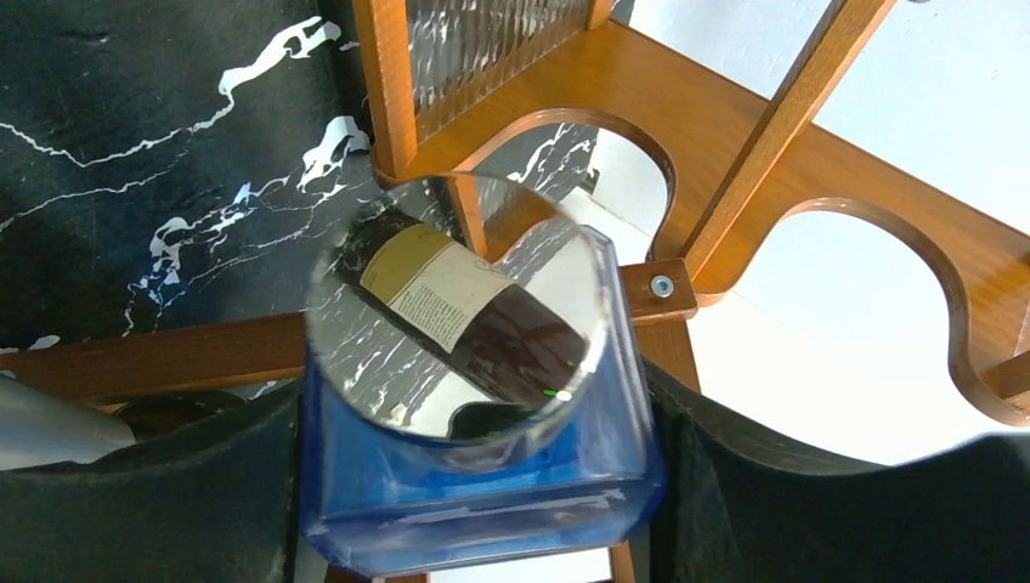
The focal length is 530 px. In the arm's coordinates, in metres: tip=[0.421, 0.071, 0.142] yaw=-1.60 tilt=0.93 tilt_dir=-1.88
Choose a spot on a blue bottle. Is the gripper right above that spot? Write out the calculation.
Blue bottle: pixel (423, 503)
Going straight down, the gripper lands at: (204, 149)
Offset right in the picture: about -0.038 m (as if seen from straight overhead; perspective puts the point's pixel right of the landing spot)
Offset up in the picture: about 0.049 m (as if seen from straight overhead; perspective puts the point's pixel below the landing spot)
Picture right, in the arm's axes = (cos(yaw), sin(yaw)) = (cos(-1.60), sin(-1.60)) = (-0.029, -1.000)
Picture up, in the arm's axes = (-sin(yaw), cos(yaw)) = (1.000, -0.029)
Move = offset right * picture right + offset up * picture up = -0.038 * (-0.029, -1.000) + 0.049 * (1.000, -0.029) = (0.050, 0.037) m
Target = tip + move = (0.421, 0.071) + (0.050, 0.037) = (0.471, 0.108) m
Length of the move = sqrt(0.050^2 + 0.037^2) = 0.062 m
Lined up (within 0.02 m)? 0.062 >= 0.02, so no
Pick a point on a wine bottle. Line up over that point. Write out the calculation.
Wine bottle: pixel (491, 330)
Going straight down, the gripper lands at: (204, 149)
Offset right in the picture: about -0.010 m (as if seen from straight overhead; perspective puts the point's pixel right of the landing spot)
Offset up in the picture: about 0.054 m (as if seen from straight overhead; perspective puts the point's pixel below the landing spot)
Picture right, in the arm's axes = (cos(yaw), sin(yaw)) = (cos(-1.60), sin(-1.60)) = (-0.029, -1.000)
Picture up, in the arm's axes = (-sin(yaw), cos(yaw)) = (1.000, -0.029)
Move = offset right * picture right + offset up * picture up = -0.010 * (-0.029, -1.000) + 0.054 * (1.000, -0.029) = (0.054, 0.008) m
Target = tip + move = (0.421, 0.071) + (0.054, 0.008) = (0.475, 0.079) m
Length of the move = sqrt(0.054^2 + 0.008^2) = 0.055 m
Lined up already (within 0.02 m)? 0.055 >= 0.02, so no
